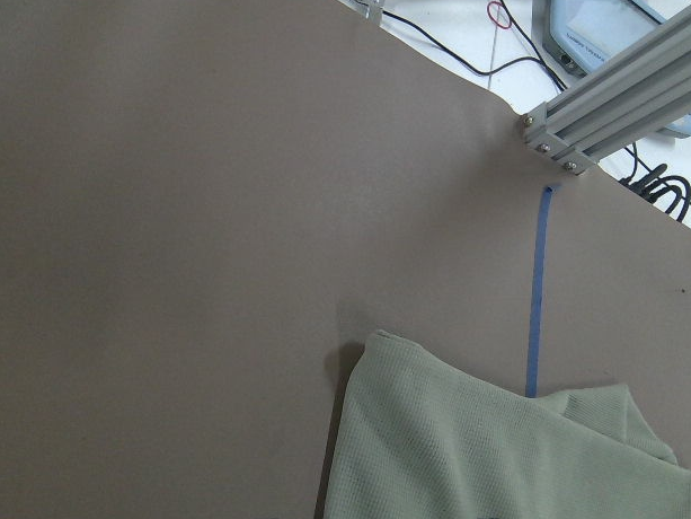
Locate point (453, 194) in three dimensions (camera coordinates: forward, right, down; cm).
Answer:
(39.2, 8.1, -4.8)

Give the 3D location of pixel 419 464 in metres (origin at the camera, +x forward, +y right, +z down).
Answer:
(0.308, 0.044, 0.120)

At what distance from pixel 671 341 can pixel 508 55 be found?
39.9cm

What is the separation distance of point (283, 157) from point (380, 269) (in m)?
0.094

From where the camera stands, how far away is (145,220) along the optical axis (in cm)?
27.7

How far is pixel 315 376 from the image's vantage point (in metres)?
0.295

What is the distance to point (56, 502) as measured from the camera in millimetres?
221

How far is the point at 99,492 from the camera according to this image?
0.230m

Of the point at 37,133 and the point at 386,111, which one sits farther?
the point at 386,111

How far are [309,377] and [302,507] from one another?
0.217 ft

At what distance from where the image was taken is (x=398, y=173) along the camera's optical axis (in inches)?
14.67

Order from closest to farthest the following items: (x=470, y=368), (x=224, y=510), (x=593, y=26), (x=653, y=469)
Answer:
(x=224, y=510)
(x=470, y=368)
(x=653, y=469)
(x=593, y=26)

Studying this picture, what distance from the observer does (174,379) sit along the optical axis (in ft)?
0.850

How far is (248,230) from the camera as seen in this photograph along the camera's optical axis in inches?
11.94

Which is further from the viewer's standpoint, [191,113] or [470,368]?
[470,368]

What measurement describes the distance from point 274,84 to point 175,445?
22.7 cm

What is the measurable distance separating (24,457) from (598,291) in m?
0.413

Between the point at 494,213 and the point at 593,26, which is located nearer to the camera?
the point at 494,213

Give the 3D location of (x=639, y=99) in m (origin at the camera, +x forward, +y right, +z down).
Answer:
(0.379, 0.212, -0.115)

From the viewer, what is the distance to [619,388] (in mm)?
411

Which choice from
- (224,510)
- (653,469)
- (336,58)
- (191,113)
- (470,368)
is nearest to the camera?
(224,510)

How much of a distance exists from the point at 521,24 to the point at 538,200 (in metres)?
0.388

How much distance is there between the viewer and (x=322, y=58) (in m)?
0.372
